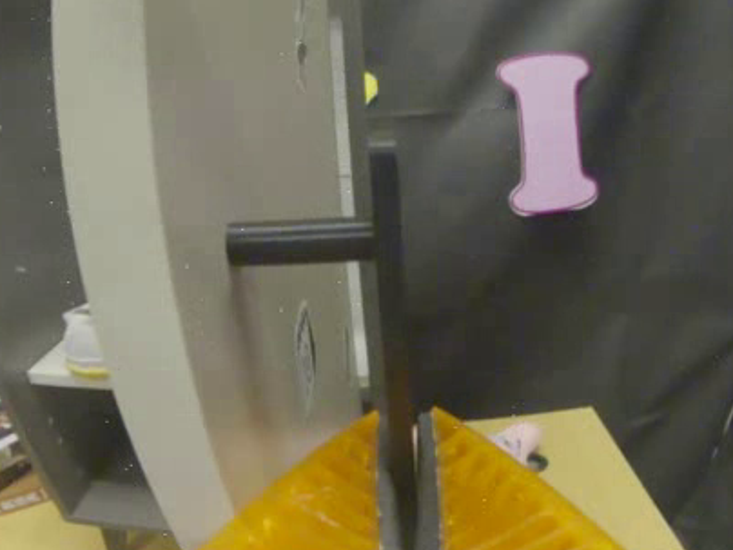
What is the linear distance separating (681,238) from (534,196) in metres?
0.118

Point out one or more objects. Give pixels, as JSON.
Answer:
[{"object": "black bar handle", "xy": [385, 255]}, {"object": "pale shoe", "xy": [87, 340]}]

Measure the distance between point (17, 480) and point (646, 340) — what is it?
0.431 metres

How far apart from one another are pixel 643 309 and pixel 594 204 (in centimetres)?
10.1

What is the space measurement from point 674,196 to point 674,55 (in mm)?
112

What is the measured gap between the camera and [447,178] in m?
0.363

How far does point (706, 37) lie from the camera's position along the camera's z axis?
0.327m

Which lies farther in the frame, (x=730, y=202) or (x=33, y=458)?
(x=730, y=202)

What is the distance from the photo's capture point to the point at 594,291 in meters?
0.393

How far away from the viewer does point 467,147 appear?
357 mm

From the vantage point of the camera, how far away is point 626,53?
337 millimetres

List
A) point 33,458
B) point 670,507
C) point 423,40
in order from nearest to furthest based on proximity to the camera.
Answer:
point 33,458 → point 423,40 → point 670,507

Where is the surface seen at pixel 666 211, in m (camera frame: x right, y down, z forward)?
(0.206, -0.046, 0.371)

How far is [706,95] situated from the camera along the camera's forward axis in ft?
1.118

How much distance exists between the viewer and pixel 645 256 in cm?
38.3

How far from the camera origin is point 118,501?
22.9cm

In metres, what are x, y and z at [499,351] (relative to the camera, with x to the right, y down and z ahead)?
(0.092, 0.062, 0.406)

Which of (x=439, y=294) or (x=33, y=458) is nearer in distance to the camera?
(x=33, y=458)
